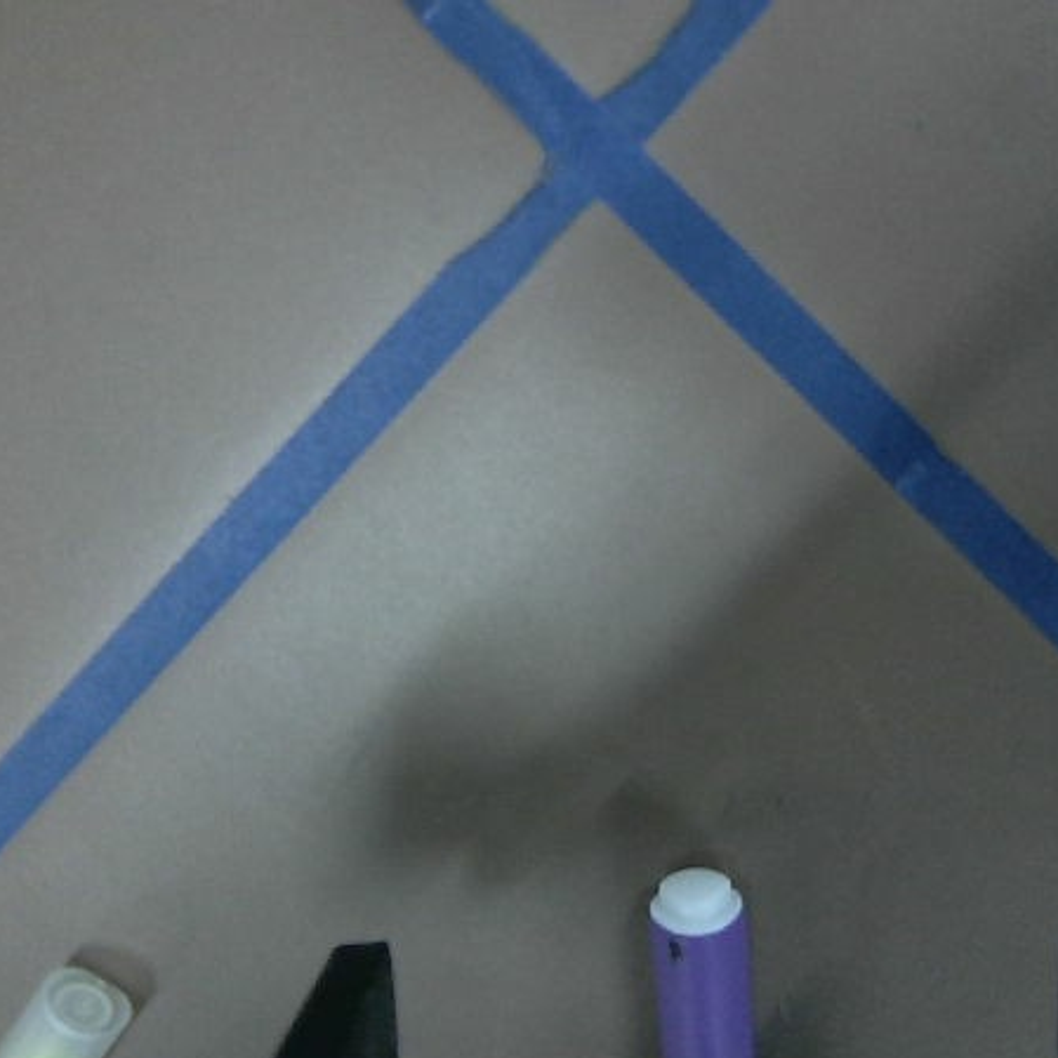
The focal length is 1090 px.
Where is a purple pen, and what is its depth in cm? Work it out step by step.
Position in the image: (703, 1000)
Endpoints: (658, 1002), (752, 997)
Apparent span = √((752 − 658)² + (1002 − 997)²) = 94 px
True span ≈ 1.5 cm
Depth = focal length × true span ÷ apparent span = 1090 × 1.5 ÷ 94 = 17.4 cm
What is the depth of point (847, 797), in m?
0.185
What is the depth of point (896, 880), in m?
0.188
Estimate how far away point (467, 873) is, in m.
0.187
